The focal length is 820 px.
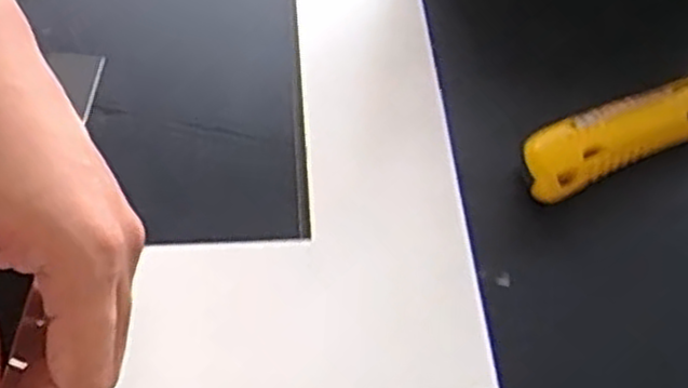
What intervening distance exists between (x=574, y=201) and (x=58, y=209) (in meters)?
0.271

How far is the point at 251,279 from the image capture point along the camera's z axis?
392 mm

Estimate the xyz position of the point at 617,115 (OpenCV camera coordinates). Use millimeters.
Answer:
(139, -41, 428)

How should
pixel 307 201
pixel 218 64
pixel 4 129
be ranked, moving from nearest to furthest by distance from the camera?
pixel 4 129 < pixel 307 201 < pixel 218 64

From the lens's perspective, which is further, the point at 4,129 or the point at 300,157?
the point at 300,157

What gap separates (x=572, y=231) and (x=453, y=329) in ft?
0.298

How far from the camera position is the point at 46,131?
260 millimetres

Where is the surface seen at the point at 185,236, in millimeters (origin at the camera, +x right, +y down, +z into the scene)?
(-79, 21, 403)

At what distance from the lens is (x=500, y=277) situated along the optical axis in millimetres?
397

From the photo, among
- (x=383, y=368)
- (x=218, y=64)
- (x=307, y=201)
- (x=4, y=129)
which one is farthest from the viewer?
(x=218, y=64)

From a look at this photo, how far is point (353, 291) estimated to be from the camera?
39.0 centimetres

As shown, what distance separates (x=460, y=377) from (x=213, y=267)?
12.4cm

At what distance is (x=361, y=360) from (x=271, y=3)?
22.6 cm

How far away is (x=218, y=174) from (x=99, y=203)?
0.162m

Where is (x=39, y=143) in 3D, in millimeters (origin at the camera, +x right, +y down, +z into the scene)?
(-98, -16, 255)

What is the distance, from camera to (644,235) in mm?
424

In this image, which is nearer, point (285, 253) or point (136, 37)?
point (285, 253)

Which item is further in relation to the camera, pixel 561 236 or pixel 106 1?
pixel 106 1

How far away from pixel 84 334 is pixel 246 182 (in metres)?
0.176

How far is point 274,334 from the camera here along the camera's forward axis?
14.81 inches

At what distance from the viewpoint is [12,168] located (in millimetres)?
245

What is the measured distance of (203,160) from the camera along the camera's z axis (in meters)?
0.427

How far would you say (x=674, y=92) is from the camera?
0.443m
